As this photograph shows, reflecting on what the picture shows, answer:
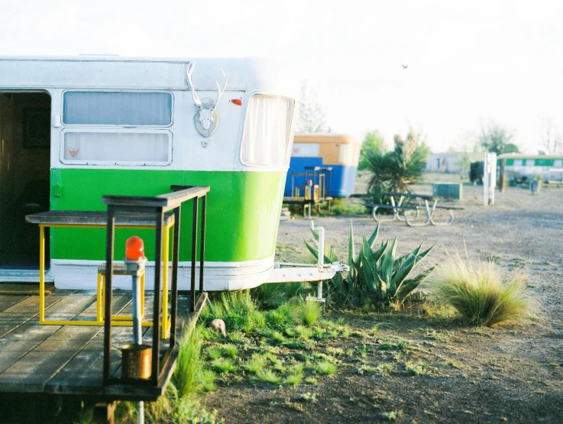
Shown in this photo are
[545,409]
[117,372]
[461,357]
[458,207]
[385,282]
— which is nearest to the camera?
[117,372]

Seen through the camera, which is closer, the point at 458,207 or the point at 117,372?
the point at 117,372

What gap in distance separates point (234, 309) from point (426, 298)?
2374 millimetres

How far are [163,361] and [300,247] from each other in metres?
7.41

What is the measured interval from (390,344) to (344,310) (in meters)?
1.22

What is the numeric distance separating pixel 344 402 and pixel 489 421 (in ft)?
2.99

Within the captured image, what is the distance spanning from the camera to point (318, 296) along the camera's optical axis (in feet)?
20.7

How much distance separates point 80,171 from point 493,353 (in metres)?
3.92

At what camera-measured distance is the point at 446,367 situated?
464 cm

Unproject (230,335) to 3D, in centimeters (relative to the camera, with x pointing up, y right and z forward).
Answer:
(-110, -46, 523)

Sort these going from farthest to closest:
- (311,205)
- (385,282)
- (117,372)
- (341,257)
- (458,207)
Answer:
(311,205) → (458,207) → (341,257) → (385,282) → (117,372)

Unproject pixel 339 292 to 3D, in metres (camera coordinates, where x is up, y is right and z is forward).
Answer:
(-0.92, 0.66, 6.66)

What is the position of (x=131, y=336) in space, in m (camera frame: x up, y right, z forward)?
(-0.85, -1.03, 4.00)

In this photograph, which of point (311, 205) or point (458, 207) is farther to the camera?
point (311, 205)

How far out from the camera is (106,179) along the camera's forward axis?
17.0ft

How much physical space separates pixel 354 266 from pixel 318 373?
2.33 meters

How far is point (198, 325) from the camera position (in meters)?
5.00

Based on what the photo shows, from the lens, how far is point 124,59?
5.17 m

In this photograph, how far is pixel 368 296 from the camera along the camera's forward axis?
21.3 feet

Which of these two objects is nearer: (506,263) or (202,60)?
(202,60)

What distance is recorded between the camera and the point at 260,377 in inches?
169

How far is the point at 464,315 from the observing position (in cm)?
600

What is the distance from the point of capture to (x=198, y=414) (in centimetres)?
363
